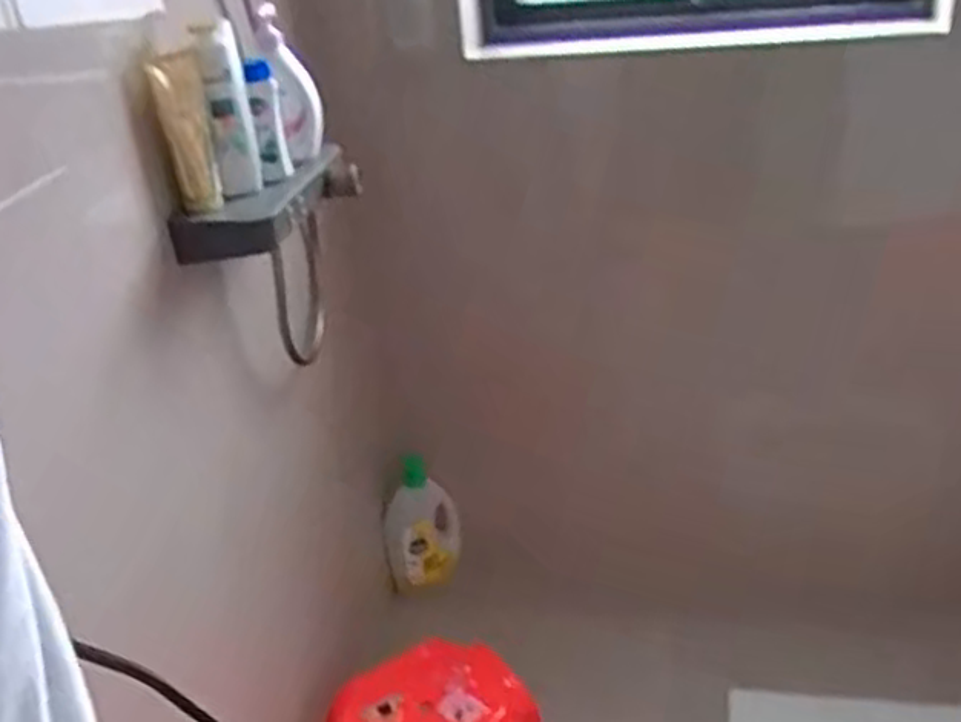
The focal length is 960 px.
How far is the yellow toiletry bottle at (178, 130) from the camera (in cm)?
118.8
